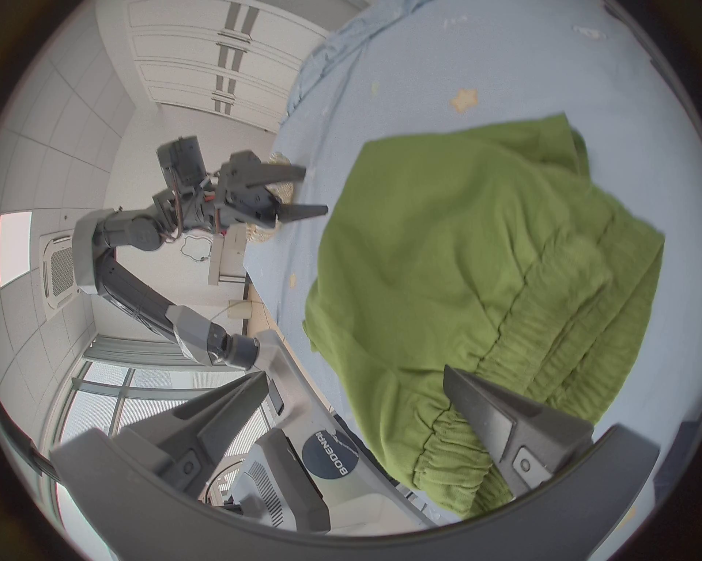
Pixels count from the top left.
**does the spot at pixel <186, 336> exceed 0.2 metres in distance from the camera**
yes

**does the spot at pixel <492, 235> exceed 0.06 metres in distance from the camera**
yes

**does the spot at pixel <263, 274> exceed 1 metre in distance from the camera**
no

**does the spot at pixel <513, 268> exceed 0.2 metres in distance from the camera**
no

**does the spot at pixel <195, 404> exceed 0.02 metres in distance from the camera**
yes

